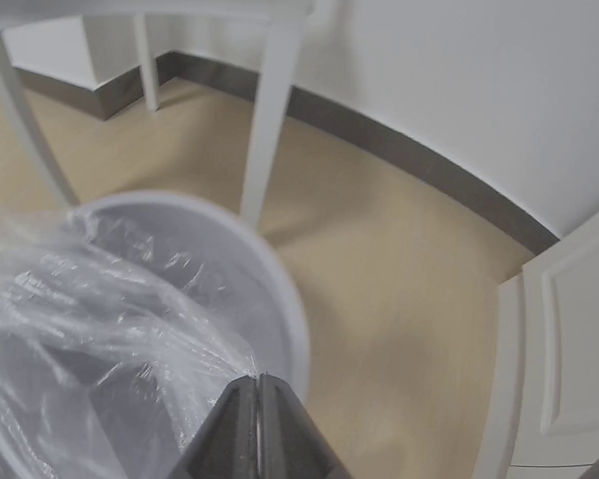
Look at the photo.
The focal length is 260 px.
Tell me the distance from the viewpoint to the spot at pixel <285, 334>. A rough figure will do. approximately 168 mm
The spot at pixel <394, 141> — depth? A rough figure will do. approximately 643 mm
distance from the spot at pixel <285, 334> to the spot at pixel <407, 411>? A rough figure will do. approximately 354 mm
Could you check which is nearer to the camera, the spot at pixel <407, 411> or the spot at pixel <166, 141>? the spot at pixel <407, 411>
